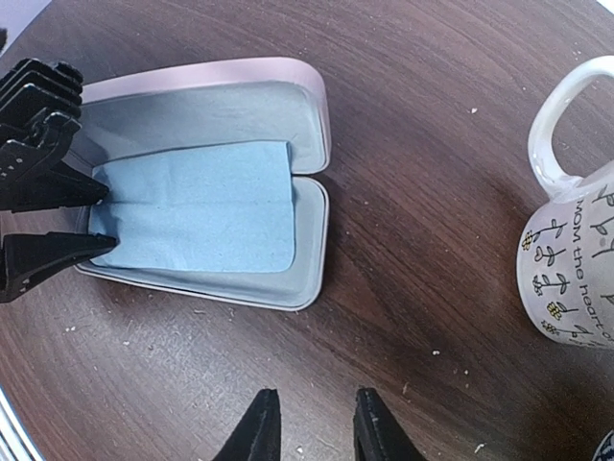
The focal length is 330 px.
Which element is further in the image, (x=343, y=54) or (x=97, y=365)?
(x=343, y=54)

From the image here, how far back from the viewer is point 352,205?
179mm

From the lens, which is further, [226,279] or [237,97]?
[226,279]

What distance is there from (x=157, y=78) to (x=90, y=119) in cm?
5.1

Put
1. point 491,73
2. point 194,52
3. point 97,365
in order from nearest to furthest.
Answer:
point 97,365
point 491,73
point 194,52

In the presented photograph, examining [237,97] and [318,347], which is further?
[318,347]

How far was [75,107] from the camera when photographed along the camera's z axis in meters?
0.08

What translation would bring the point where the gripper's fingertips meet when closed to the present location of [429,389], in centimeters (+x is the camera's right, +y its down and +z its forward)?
(6.1, 3.1, 5.9)

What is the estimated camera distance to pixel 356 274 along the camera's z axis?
6.68 inches

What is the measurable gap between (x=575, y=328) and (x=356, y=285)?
11.4 centimetres

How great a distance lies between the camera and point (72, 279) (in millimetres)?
186

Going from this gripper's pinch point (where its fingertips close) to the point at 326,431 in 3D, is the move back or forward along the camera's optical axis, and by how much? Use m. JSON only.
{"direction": "forward", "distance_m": 0.058}

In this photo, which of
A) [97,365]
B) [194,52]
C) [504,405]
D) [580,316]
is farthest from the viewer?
[194,52]

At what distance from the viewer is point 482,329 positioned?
0.509 ft

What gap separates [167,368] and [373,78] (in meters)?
0.22

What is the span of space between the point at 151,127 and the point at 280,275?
0.10m

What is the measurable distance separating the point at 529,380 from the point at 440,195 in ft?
0.40

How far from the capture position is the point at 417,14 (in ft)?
0.69

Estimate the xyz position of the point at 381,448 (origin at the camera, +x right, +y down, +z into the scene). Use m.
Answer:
(0.015, 0.048, 0.059)

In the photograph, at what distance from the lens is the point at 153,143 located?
15.9cm

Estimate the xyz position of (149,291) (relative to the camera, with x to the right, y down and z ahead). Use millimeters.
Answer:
(-98, 38, 178)

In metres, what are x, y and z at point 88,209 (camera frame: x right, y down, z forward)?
(-0.149, -0.012, 0.182)

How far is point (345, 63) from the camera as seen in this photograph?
0.668 ft

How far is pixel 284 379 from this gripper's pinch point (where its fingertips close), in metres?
0.07

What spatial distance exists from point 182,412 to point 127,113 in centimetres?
16.3

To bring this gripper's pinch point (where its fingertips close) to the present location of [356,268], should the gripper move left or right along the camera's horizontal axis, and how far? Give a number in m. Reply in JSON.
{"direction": "right", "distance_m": 0.022}

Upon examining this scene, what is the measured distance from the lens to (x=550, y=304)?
122 millimetres
